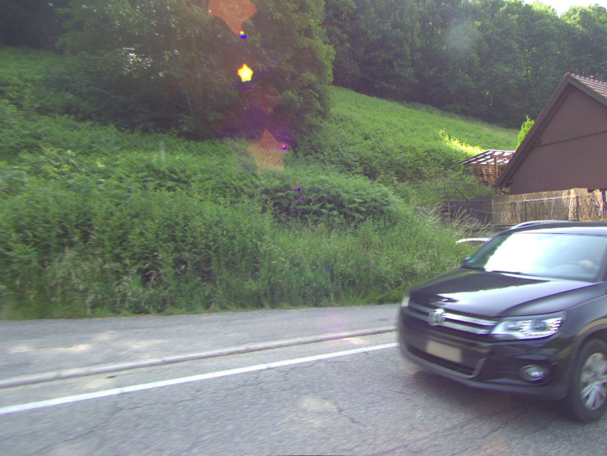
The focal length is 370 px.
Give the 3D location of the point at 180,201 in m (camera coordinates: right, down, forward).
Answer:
(-2.88, -0.58, 8.87)

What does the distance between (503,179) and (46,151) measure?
19777 millimetres

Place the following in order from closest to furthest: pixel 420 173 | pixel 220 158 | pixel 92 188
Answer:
pixel 92 188
pixel 220 158
pixel 420 173

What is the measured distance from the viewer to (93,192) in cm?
847

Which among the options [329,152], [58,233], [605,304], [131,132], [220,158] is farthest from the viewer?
[329,152]

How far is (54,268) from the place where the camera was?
6.80 m

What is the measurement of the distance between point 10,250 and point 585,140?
804 inches

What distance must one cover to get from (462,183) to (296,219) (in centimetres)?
1419

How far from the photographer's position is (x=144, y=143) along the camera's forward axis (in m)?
14.0

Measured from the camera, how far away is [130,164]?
10.5 m

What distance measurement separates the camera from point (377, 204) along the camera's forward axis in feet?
36.8

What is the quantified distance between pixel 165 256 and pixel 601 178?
17.7 m

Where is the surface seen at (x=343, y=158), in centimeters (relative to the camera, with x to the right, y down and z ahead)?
(199, -327, 1833)

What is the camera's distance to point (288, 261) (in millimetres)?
8103

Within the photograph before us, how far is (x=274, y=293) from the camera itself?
25.6ft

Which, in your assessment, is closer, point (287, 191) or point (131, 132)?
point (287, 191)

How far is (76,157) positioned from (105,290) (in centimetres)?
616

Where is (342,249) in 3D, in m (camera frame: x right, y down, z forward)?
(0.93, 0.50, 8.91)

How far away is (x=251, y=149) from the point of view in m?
14.9

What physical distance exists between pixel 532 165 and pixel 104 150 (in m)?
18.9

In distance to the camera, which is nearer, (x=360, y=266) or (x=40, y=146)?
(x=360, y=266)

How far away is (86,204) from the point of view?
25.4 feet

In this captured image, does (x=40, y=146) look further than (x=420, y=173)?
No
